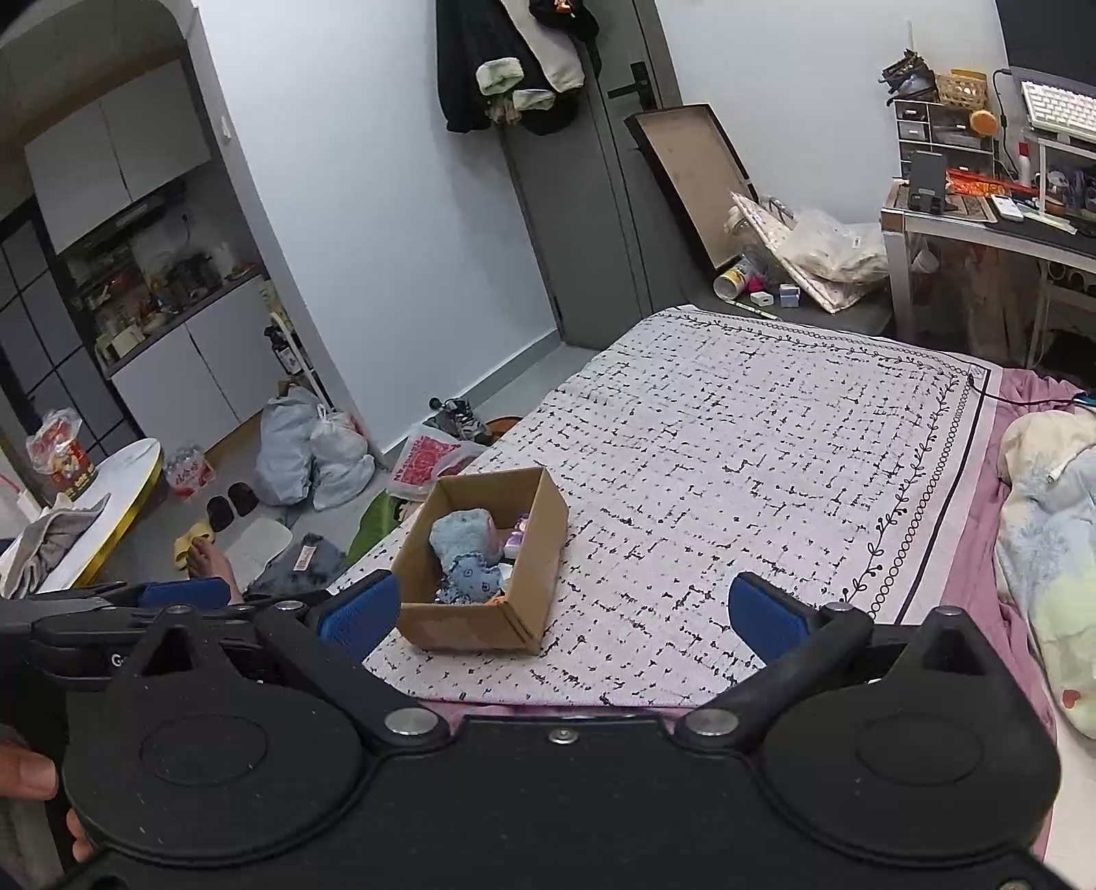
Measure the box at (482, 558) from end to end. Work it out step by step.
Physical span ~ 18.2 cm
Edge pixels: (397, 555), (558, 561)
Apparent span = sqrt((558 - 397)**2 + (561 - 555)**2) = 161 px
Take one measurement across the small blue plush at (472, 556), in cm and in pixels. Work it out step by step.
Physical span ~ 7.0 cm
Edge pixels: (439, 560), (499, 554)
Apparent span = sqrt((499 - 439)**2 + (560 - 554)**2) = 60 px
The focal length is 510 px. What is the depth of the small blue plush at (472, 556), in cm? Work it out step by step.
Distance from the camera = focal length * physical span / apparent span = 510 * 7.0 / 60 = 59.5 cm
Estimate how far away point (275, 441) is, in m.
1.595
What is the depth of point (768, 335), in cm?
85.3
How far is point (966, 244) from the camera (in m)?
0.769
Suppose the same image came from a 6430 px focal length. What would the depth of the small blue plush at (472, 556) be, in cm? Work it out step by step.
Distance from the camera = focal length * physical span / apparent span = 6430 * 7.0 / 60 = 750.2 cm
